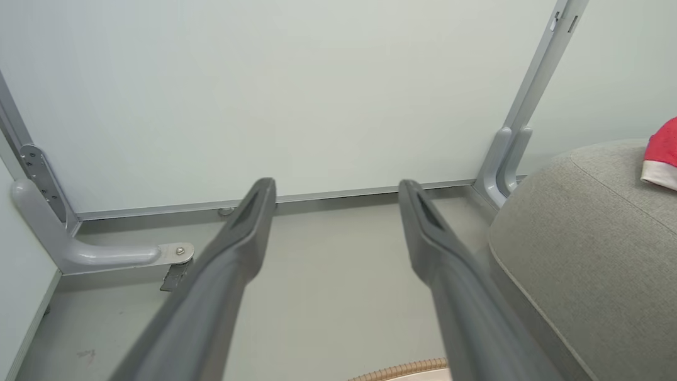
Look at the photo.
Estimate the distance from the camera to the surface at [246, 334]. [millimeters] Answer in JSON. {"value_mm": 533}
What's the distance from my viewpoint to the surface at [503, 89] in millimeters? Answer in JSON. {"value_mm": 681}
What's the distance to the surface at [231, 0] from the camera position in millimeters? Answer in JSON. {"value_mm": 431}
